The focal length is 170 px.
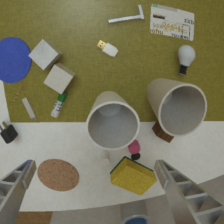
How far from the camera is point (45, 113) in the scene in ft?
0.993

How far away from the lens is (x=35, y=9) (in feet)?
0.765

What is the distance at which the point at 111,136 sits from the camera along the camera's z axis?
255 millimetres

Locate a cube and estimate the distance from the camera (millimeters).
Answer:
(59, 78), 248 millimeters

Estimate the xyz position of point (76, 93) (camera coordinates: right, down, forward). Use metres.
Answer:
(-0.063, -0.034, 0.294)

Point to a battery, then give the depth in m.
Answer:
(59,104), 0.284 m

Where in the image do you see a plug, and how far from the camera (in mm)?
(107,48), 264 mm

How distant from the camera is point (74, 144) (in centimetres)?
33.2

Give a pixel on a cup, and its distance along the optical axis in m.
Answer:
[112, 122], 0.290 m

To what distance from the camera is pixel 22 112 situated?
0.977 ft

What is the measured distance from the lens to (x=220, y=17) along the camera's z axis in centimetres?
25.7

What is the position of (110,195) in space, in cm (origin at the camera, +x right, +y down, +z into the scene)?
(-0.1, 21.3, 39.4)

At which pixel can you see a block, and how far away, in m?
(45, 54), 0.233 m

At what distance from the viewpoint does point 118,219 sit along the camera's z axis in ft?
1.906

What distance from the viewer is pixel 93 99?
0.987 feet

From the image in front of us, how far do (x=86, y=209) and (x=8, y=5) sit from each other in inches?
30.09

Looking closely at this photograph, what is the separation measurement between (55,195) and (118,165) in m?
0.195

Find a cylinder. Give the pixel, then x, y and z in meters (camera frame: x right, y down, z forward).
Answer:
[134, 147], at (0.044, 0.067, 0.319)
